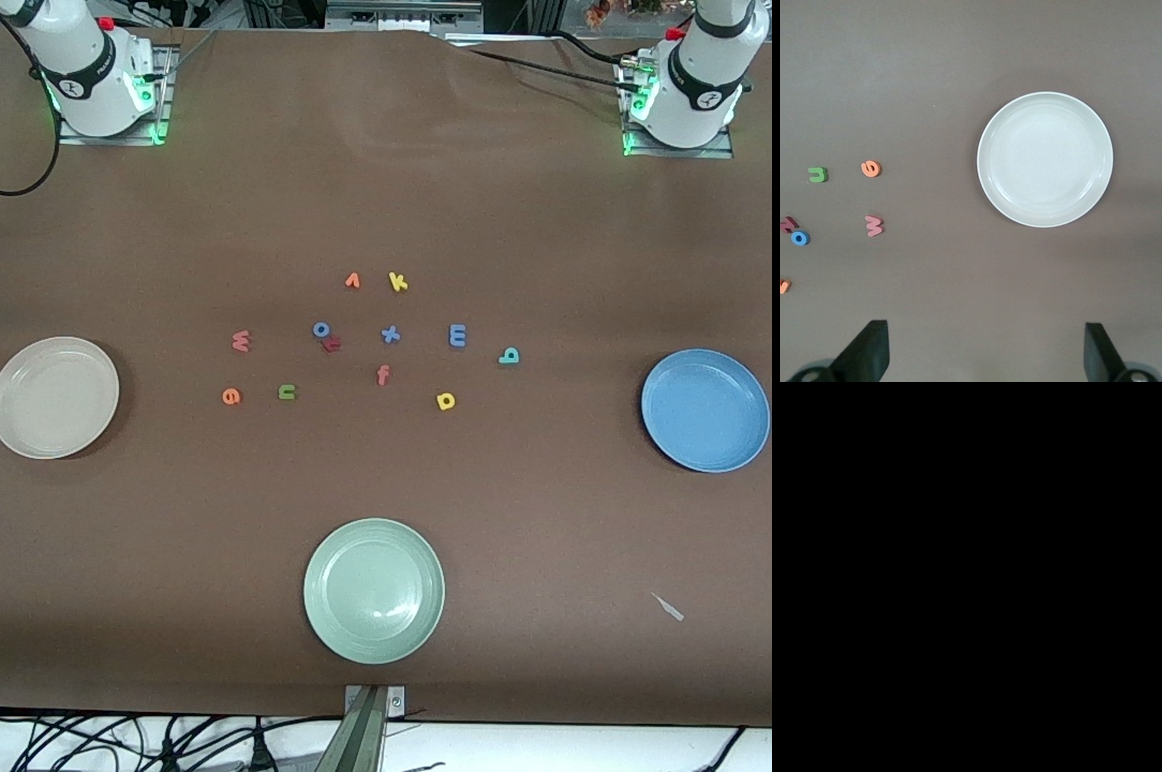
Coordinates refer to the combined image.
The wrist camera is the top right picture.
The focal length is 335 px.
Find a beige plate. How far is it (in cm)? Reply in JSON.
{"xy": [1045, 160], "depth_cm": 50.6}
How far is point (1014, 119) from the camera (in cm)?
48.8
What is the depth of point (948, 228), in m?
0.545
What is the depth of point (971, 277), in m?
0.568
